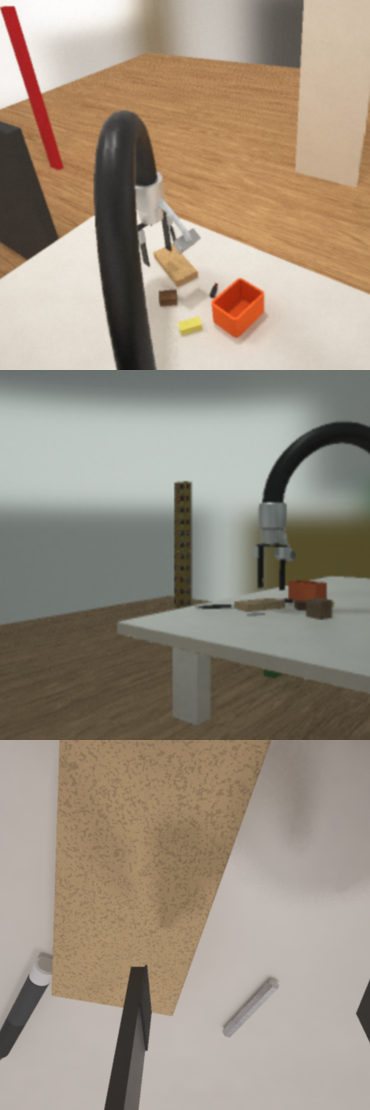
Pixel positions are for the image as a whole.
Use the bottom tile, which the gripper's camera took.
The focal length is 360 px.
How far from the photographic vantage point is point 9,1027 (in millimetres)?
203

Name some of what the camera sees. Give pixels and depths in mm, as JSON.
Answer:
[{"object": "box", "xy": [142, 859], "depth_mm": 127}, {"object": "marker", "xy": [22, 1008], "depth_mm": 192}]

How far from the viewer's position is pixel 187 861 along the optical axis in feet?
0.420

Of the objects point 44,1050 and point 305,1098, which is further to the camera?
point 305,1098

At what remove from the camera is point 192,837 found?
0.401 feet

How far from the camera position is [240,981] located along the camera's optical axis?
194 mm

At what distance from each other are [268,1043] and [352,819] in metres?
0.146

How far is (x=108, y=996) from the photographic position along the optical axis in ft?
0.563

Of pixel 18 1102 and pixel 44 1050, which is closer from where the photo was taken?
pixel 44 1050

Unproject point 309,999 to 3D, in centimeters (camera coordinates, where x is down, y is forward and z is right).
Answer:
(4.1, 20.3, 6.9)

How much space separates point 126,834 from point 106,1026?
13.8cm

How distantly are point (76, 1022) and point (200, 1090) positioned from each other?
109 mm

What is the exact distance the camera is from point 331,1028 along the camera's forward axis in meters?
0.218

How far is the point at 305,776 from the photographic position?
0.426ft

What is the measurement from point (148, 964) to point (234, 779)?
84 millimetres

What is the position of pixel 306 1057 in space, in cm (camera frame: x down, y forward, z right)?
(8.7, 23.7, 8.0)

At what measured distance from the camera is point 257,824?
14.1 centimetres
